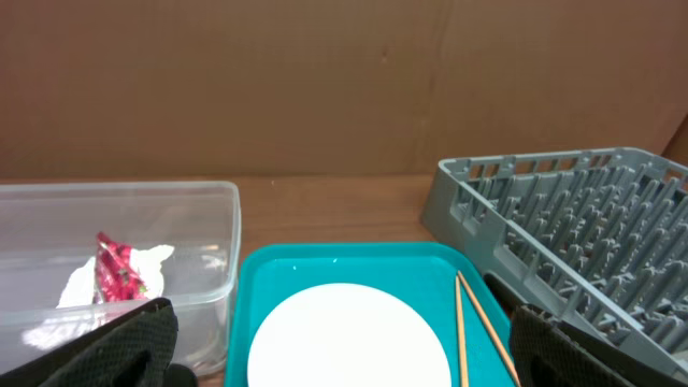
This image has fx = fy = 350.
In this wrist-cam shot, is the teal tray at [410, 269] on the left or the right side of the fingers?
Right, that's it.
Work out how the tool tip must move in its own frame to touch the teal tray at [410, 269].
It's 0.087 m to the right, 0.224 m down and 0.307 m forward.
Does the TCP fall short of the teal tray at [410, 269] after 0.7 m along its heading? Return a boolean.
False
